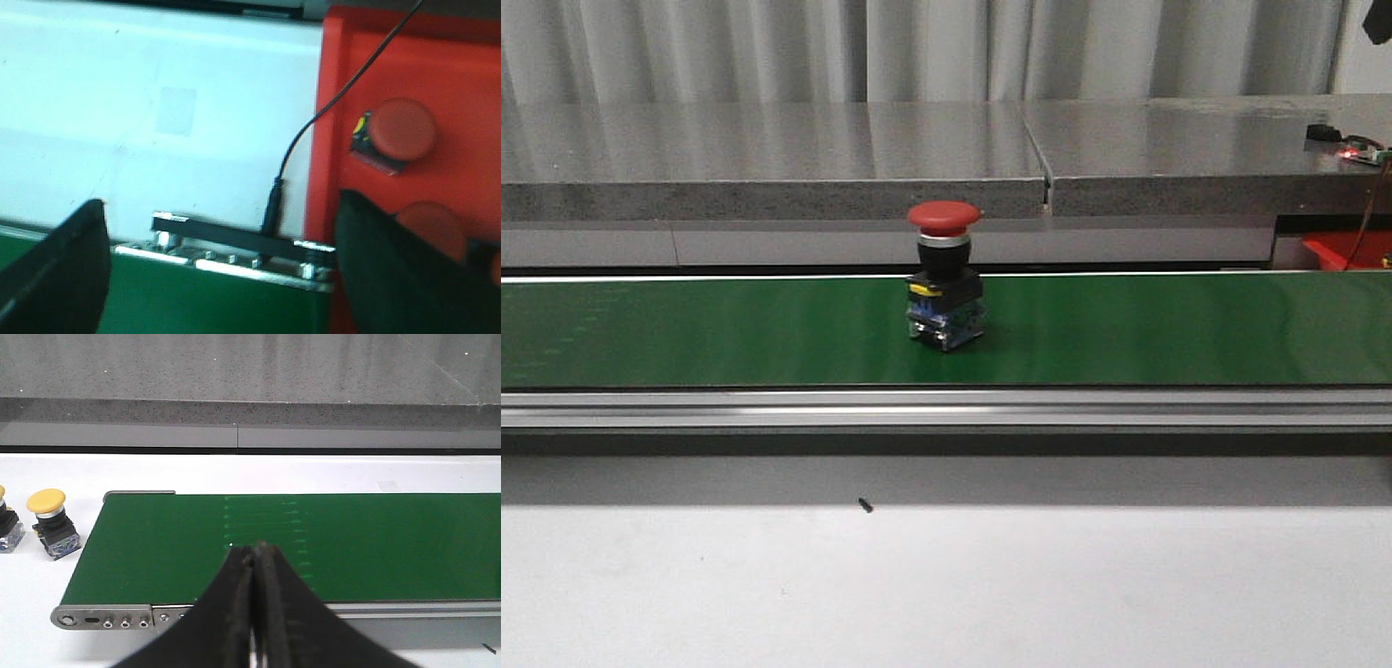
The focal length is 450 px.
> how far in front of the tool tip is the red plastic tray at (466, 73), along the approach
22.5 cm
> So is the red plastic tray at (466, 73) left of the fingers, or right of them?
right
